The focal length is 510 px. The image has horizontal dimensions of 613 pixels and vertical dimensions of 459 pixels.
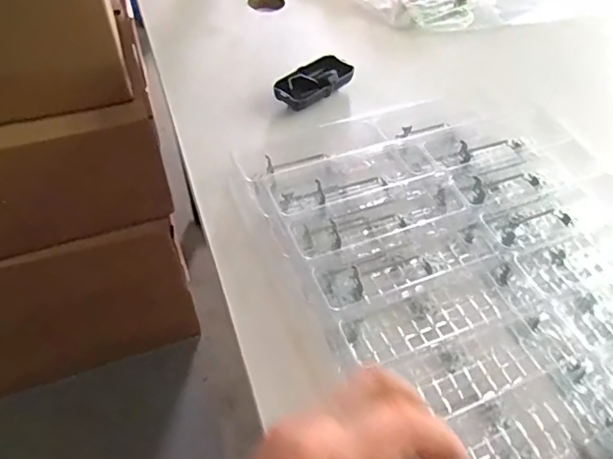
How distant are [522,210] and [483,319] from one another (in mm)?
135

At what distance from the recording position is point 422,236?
469 millimetres

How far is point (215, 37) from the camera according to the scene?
2.399 feet

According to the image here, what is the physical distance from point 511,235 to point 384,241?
12.5 centimetres

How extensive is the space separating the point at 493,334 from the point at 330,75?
1.258ft

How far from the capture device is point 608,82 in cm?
74.2

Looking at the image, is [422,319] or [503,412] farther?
[422,319]

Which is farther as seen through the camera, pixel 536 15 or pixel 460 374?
pixel 536 15

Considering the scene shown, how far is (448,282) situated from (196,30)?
1.736 ft

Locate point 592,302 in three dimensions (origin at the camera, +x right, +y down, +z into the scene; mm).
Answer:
(252, 64, 432)

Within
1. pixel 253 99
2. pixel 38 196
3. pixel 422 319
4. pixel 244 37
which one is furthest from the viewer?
pixel 38 196

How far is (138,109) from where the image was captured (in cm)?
77.2

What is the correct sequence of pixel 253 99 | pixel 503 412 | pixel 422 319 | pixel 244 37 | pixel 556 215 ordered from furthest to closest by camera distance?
1. pixel 244 37
2. pixel 253 99
3. pixel 556 215
4. pixel 422 319
5. pixel 503 412

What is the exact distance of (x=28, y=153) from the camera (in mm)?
771

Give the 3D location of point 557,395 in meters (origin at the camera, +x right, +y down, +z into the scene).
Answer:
(0.194, 0.128, 0.381)

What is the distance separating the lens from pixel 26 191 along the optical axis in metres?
0.826

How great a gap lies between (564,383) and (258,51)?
57.2cm

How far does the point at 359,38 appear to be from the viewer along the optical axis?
2.511ft

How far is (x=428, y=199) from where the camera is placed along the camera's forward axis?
50.0cm

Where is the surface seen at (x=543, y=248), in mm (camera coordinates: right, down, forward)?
(225, 18, 468)

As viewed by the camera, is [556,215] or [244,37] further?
[244,37]

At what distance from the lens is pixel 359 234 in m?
0.462

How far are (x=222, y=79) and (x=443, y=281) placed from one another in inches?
15.88
